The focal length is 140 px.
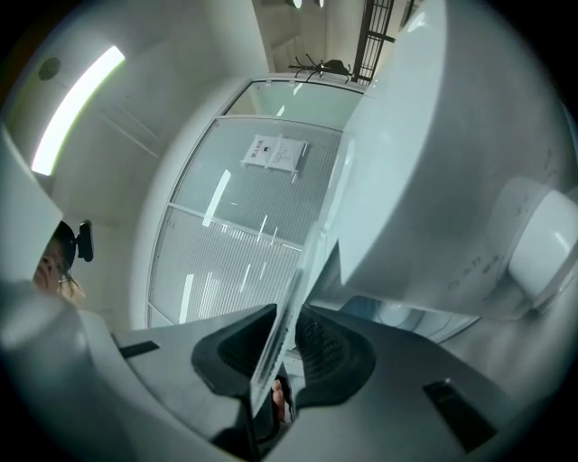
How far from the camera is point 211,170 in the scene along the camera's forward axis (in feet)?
3.436

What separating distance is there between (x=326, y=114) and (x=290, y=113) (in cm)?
34.4

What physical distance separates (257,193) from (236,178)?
0.246 meters

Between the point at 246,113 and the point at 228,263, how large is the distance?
5.016 ft

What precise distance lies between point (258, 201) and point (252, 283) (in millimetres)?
585

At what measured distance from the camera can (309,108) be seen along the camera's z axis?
104.4cm

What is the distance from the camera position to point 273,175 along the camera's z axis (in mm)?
976

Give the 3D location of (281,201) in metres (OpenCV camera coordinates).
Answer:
(-0.055, -0.235, 0.948)

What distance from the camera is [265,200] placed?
37.83 inches

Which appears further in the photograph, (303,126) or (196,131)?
(196,131)

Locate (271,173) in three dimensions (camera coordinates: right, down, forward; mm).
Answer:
(-135, -465, 980)

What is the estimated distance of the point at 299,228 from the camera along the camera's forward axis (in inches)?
35.98

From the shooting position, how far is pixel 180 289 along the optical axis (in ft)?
3.100

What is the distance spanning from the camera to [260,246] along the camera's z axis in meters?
0.920

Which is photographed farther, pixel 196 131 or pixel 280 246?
pixel 196 131

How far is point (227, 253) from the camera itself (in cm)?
93.8

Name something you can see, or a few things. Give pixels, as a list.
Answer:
- plate (284,333)
